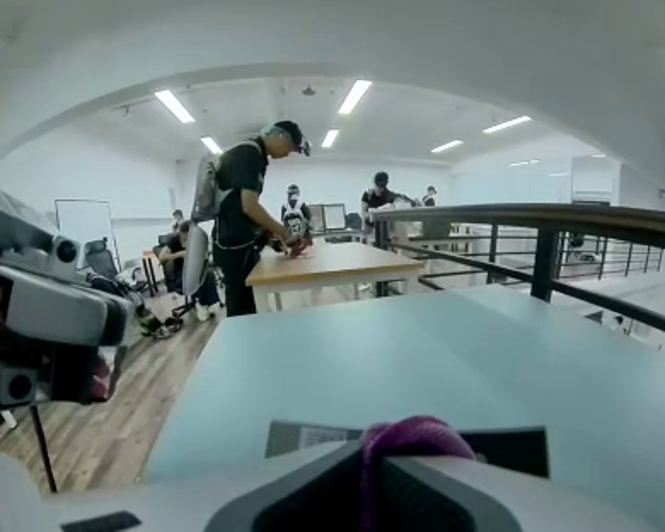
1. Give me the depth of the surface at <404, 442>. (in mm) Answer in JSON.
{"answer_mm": 82}
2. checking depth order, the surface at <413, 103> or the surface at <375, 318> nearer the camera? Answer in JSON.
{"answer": "surface at <375, 318>"}
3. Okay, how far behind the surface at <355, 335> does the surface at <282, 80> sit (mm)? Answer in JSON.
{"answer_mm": 3564}
